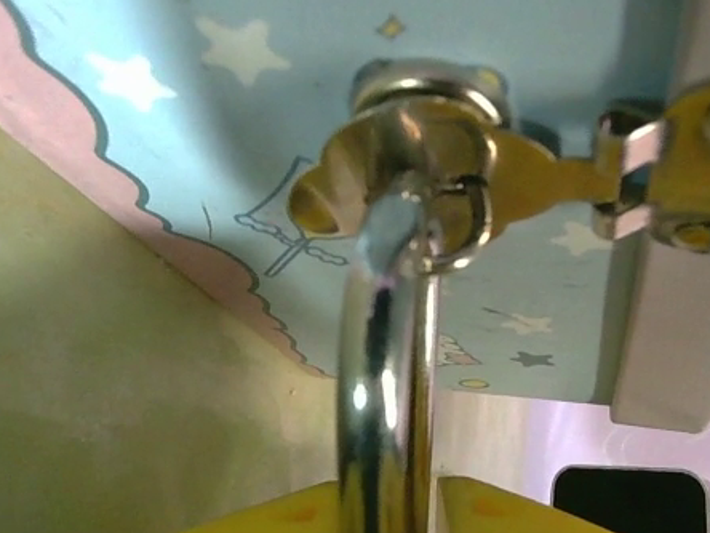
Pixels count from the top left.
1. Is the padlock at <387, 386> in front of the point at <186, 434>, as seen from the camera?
Yes
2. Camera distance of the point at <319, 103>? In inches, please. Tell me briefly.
The camera sees the point at <319, 103> at a depth of 2.2 in.
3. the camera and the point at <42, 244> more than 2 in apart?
Yes
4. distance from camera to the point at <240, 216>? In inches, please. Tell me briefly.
The point at <240, 216> has a depth from the camera of 2.9 in.
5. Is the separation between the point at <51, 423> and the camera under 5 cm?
No
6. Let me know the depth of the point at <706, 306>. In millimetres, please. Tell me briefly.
The distance between the lens and the point at <706, 306> is 70 mm.
